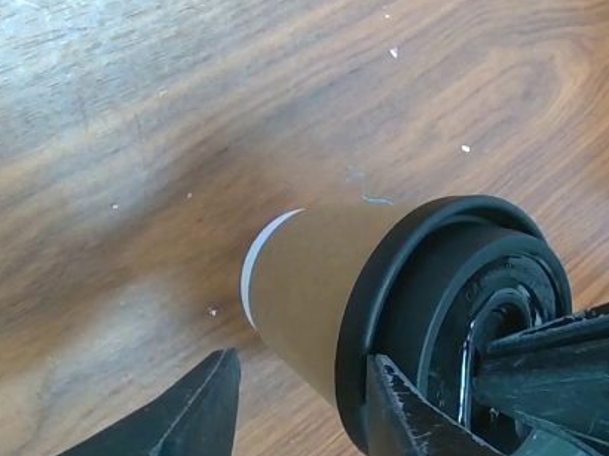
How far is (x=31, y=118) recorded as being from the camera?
18.6cm

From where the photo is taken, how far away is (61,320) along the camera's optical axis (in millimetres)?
198

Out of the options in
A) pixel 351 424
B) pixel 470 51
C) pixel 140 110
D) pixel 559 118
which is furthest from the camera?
pixel 559 118

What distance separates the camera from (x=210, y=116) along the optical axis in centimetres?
21.7

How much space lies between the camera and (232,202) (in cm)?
22.7

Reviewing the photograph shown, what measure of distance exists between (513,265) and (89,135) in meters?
0.14

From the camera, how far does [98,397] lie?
0.21 meters

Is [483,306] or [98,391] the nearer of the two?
[483,306]

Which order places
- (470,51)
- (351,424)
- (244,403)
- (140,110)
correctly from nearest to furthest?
(351,424) → (140,110) → (244,403) → (470,51)

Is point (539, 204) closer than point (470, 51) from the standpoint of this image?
No

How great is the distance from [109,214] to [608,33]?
12.06 inches

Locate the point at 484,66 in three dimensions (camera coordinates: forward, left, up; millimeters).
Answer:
(290, -90, 80)

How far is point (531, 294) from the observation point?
0.534ft

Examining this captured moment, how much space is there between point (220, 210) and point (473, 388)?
11.7cm

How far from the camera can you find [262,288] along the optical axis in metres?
0.20

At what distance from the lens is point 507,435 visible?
155mm

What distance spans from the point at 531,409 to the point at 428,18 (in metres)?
0.19

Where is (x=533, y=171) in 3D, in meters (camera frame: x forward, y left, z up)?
(0.323, -0.130, 0.032)

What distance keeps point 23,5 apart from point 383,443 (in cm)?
16.5

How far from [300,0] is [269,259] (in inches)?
4.03

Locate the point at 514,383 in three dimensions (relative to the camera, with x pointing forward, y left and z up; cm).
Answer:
(14.2, -5.3, -4.0)

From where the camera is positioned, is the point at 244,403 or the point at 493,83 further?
the point at 493,83

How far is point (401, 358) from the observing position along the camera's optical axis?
0.14 metres
